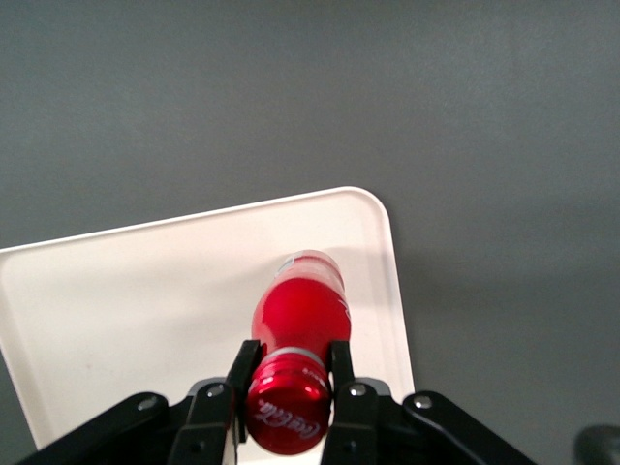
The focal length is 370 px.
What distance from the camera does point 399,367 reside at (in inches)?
13.61

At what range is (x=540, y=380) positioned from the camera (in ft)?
1.133

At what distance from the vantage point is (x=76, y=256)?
338 millimetres

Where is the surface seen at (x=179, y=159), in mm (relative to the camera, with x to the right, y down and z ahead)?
(-116, -64, 322)

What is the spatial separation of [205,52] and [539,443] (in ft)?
1.540

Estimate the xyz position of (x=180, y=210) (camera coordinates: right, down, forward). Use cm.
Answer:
(-11.8, -2.0, 33.0)

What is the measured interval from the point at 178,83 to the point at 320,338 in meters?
0.263

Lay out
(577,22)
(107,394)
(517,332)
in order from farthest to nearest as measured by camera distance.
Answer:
(107,394)
(517,332)
(577,22)

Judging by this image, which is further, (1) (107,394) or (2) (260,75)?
(1) (107,394)

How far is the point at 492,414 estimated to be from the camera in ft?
1.158

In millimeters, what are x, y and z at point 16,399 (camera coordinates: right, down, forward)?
(-290, 163, 361)

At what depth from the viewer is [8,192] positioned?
0.333m

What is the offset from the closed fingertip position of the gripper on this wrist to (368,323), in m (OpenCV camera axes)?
(0.059, 0.029, 0.184)

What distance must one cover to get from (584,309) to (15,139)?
20.76 inches

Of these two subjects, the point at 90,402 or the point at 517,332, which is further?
the point at 90,402

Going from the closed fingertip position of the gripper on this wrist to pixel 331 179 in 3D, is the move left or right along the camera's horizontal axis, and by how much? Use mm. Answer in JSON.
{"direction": "right", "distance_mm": 25}

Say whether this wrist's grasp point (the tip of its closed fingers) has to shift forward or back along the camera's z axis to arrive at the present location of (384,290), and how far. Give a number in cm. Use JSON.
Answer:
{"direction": "forward", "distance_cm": 17.9}

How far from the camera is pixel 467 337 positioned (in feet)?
1.118

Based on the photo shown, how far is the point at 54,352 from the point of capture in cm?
35.4

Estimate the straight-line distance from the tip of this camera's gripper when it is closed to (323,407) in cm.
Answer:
4.6

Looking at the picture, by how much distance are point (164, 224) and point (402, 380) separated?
0.261 m

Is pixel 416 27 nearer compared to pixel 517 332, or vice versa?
pixel 416 27

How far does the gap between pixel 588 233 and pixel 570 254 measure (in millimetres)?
23

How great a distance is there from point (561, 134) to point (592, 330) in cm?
18.0

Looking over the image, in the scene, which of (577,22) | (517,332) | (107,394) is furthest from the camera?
(107,394)

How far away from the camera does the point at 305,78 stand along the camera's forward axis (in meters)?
0.307

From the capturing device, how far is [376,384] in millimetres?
120
